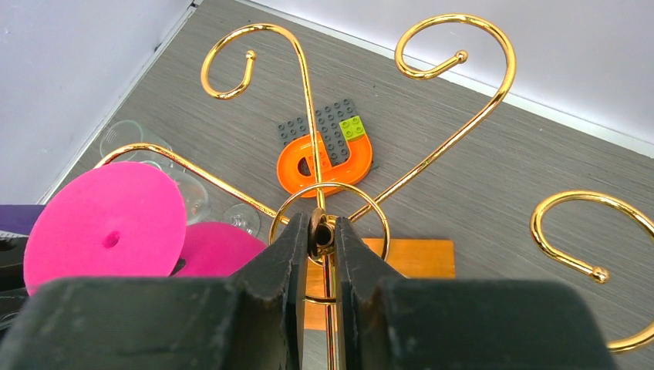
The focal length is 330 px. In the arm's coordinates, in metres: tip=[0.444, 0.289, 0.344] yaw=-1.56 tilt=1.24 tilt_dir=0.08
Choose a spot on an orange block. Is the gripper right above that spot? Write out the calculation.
Orange block: at (421, 257)
Spot straight below the gripper: (321, 223)
Offset right in the image ≈ 0.069 m
Offset up in the image ≈ 0.025 m (measured parallel to the ground, though from here the point appears below the landing spot)
Image right, in the arm's axes = (cos(yaw), sin(yaw)) = (cos(-1.56), sin(-1.56)) = (0.011, -1.000)
Image up, in the arm's axes = (-sin(yaw), cos(yaw)) = (1.000, 0.011)
Move = offset right × image right + offset up × image up = 0.069 × (0.011, -1.000) + 0.025 × (1.000, 0.011) = (0.026, -0.069) m
Goal = tip + move = (0.444, 0.289) + (0.026, -0.069) = (0.470, 0.220) m
Length of the move = √(0.026² + (-0.069)²) = 0.074 m
Lined up (within 0.02 m)? 0.074 ≥ 0.02, so no
